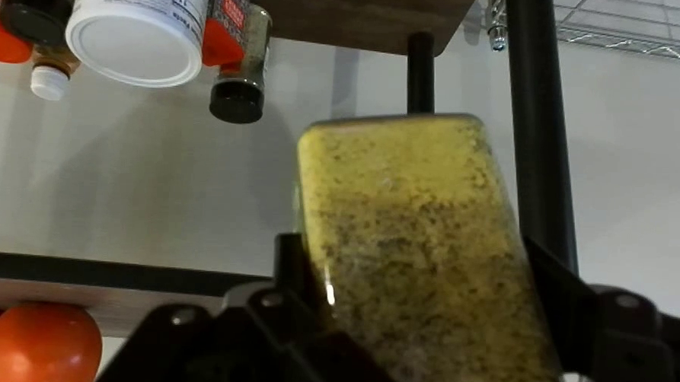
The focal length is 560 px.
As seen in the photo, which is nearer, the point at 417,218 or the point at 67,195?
the point at 417,218

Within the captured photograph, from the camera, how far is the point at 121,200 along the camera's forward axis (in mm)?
666

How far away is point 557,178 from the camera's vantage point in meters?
0.329

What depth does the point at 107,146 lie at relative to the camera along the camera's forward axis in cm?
68.0

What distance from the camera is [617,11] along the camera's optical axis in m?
0.781

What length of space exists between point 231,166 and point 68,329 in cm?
42.6

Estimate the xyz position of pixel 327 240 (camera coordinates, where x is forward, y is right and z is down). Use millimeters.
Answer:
(143, -3, 13)

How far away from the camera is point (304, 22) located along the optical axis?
2.049ft

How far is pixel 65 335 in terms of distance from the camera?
29.4 cm

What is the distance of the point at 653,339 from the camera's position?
0.356ft

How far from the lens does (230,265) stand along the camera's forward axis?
67.4 centimetres

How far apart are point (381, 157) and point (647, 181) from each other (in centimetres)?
80.7

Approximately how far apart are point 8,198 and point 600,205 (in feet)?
2.550

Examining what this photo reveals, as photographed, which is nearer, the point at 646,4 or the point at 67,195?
the point at 67,195

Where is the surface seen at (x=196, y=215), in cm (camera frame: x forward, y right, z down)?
(68.1, -17.9, 3.1)

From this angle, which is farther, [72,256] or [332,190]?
[72,256]

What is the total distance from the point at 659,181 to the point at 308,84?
20.73 inches

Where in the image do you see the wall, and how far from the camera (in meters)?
(120, 170), 0.675 meters
